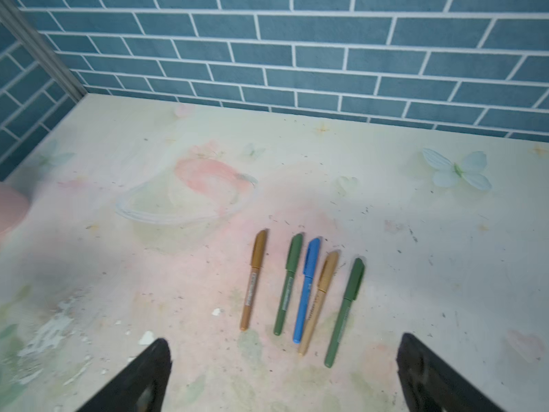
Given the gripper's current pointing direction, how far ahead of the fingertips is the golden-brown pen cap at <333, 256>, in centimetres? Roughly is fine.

Estimated 22 centimetres.

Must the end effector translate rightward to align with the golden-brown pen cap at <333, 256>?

Yes

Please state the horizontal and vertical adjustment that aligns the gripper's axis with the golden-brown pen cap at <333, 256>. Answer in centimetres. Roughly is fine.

It's 8 centimetres right and 12 centimetres down.

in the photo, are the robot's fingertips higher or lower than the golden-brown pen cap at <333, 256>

In the photo, the robot's fingertips appear lower than the golden-brown pen cap at <333, 256>.

